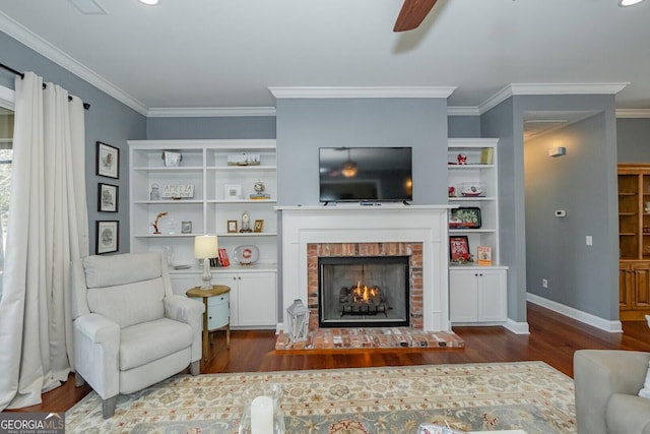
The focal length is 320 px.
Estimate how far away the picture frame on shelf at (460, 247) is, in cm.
422.3
